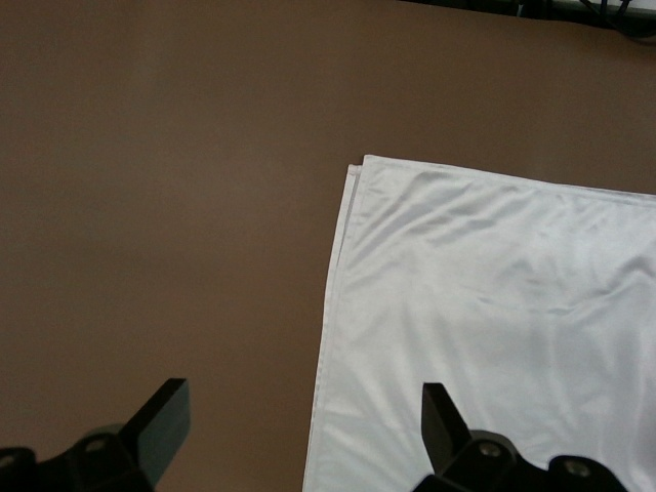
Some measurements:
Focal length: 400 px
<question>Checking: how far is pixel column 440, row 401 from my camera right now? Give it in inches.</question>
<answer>5.2 in</answer>
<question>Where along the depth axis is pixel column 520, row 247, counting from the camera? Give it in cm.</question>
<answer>48.6 cm</answer>
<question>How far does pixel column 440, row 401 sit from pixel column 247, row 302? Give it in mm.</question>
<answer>423 mm</answer>
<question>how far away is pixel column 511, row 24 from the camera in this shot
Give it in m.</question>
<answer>0.474 m</answer>
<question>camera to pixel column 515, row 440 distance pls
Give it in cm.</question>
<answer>50.3 cm</answer>
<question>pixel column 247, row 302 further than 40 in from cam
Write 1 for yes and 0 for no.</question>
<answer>0</answer>
